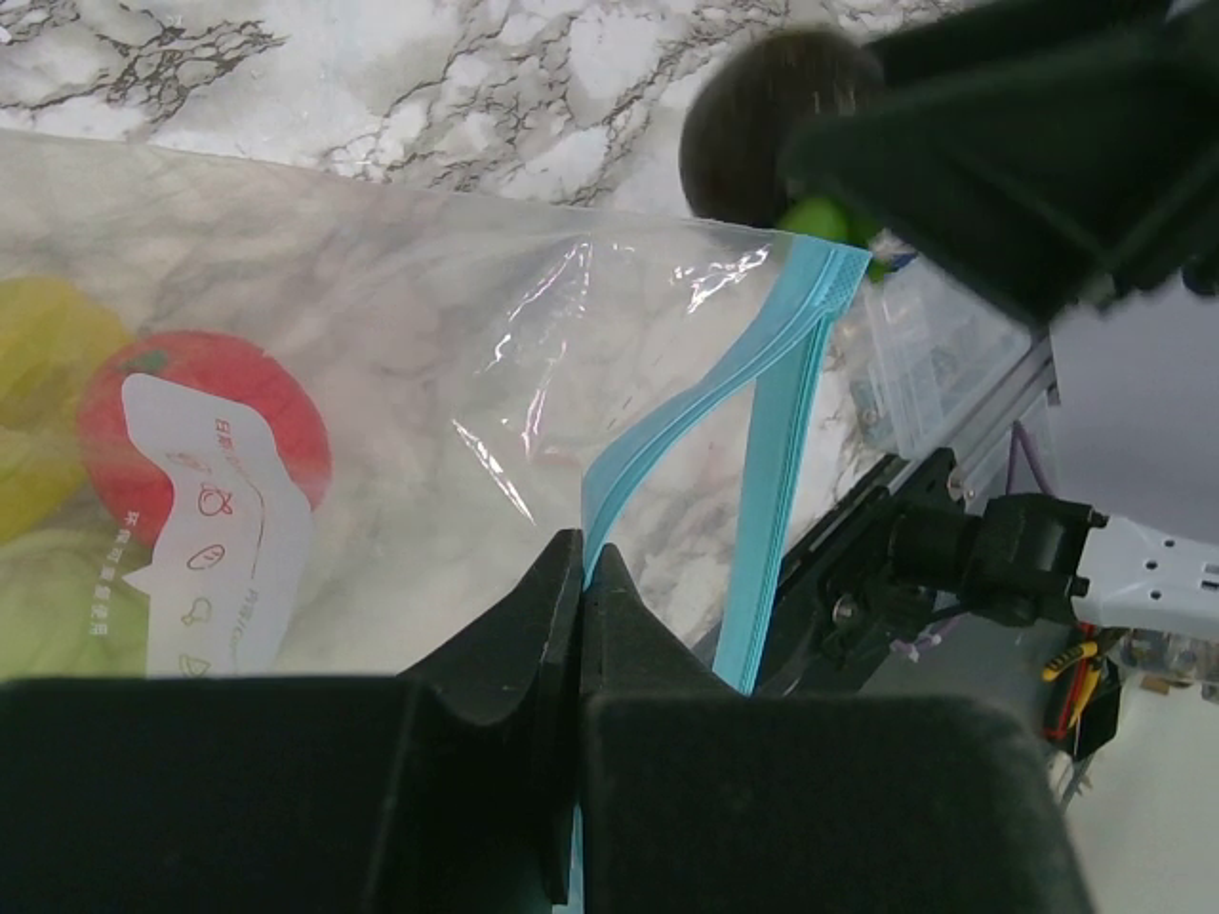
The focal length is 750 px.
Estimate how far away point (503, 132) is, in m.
0.357
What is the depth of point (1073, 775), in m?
0.878
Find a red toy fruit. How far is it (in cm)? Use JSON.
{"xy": [225, 366], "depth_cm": 29.0}
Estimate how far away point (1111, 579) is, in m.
0.458
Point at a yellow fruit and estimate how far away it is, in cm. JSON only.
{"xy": [58, 334], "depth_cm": 25.6}
